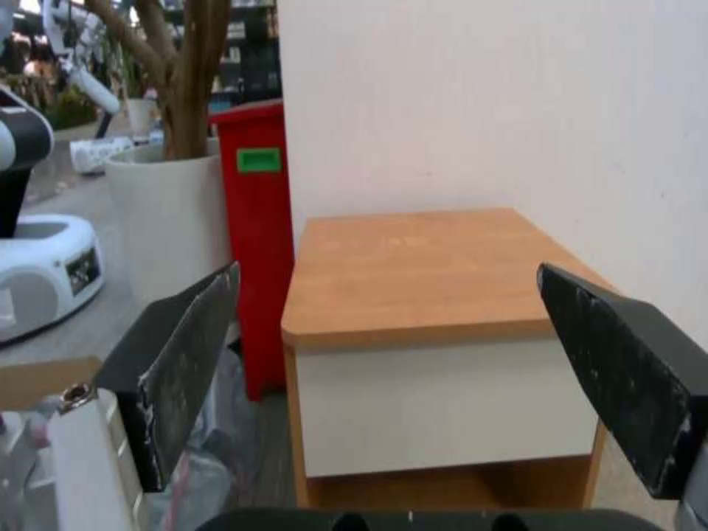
How far into the scene is pixel (572, 80), counting from the camera?
Answer:
25.1 in
So is pixel (469, 27) further from the camera than 10 in, would you say? (Y/N)
Answer:
Y
how far away is pixel (456, 133) from the camera in this shot
Answer:
25.9 in
How far off is pixel (456, 133) from pixel (572, 80)?
Answer:
8.5 in
Pixel (100, 278) from pixel (469, 27), distance?
Answer:
60.4 in
Give me the depth of pixel (100, 278).
Answer:
57.4 in
Which object, pixel (278, 313) or pixel (321, 120), has more distance to the camera?
Answer:
pixel (278, 313)
